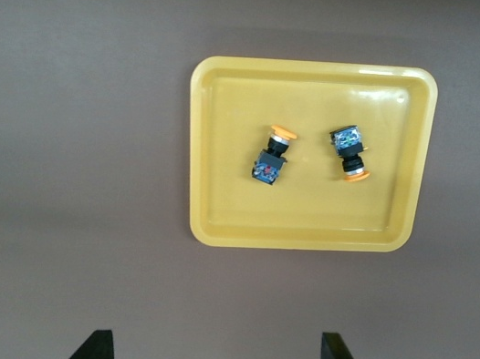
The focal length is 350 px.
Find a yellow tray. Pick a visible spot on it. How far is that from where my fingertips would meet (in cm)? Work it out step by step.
Where the fingertips would meet: pixel (220, 340), depth ~ 16.4 cm
Yellow tray: pixel (311, 210), depth ~ 54.9 cm
Ahead = object depth - fingertip depth = 54.9 - 16.4 = 38.5 cm
Right of the fingertips ~ 11.5 cm
Down from the fingertips ~ -6.1 cm
Distance = sqrt(ahead**2 + right**2 + down**2) = sqrt(38.5**2 + 11.5**2 + (-6.1)**2) = 40.6 cm
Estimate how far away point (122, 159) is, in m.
0.518
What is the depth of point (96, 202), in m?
0.535
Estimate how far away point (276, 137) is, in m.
0.487
